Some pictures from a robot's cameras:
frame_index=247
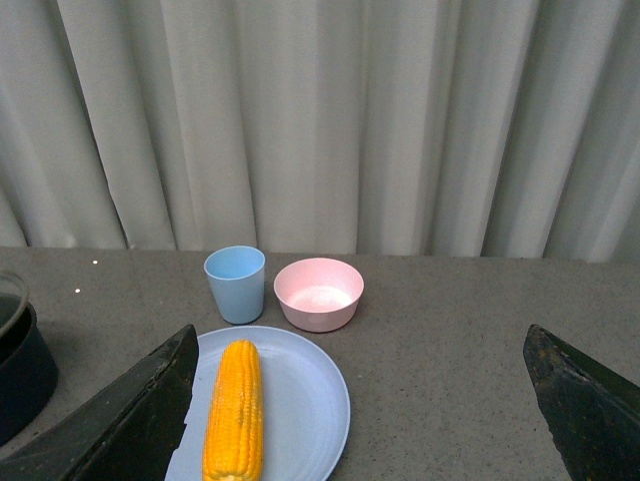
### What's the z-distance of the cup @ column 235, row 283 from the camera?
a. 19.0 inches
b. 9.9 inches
a

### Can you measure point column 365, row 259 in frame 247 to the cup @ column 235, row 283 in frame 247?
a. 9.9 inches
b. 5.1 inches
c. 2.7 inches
a

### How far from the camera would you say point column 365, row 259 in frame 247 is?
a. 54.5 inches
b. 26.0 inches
b

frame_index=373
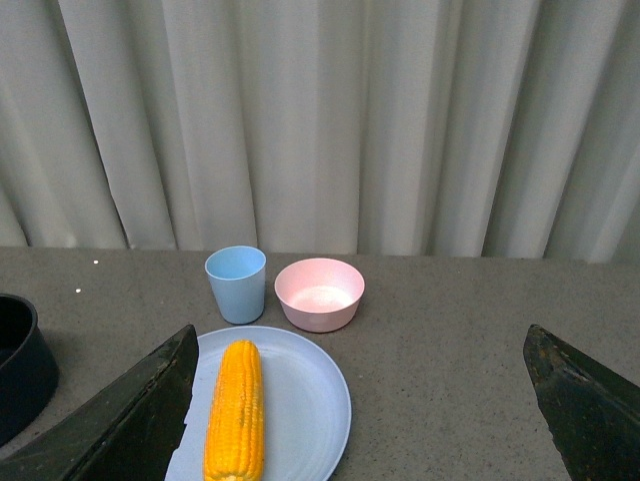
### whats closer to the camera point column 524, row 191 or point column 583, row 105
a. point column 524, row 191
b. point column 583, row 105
b

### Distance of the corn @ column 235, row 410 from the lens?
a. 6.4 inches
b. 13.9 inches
b

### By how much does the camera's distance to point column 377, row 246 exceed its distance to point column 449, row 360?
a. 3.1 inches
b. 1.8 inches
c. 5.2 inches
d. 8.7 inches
d

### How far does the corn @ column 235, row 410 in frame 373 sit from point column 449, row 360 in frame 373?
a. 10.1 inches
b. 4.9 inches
a

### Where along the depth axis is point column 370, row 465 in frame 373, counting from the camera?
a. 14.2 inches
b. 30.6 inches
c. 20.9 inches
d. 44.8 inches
a

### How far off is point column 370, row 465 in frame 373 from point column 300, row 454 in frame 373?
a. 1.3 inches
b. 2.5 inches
b

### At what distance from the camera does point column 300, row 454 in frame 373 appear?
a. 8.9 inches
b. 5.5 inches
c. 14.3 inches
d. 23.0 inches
c

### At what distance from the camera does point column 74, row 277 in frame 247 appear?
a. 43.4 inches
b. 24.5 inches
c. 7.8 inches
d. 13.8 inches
b

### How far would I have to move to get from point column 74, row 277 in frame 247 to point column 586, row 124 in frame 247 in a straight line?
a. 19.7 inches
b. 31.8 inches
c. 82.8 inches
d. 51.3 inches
b

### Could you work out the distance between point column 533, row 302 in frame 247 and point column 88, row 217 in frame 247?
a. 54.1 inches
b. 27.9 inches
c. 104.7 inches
b

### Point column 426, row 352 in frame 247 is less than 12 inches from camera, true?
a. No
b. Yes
a

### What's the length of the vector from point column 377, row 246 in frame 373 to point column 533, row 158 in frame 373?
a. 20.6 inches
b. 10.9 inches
b

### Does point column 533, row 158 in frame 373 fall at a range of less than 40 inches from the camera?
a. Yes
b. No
a

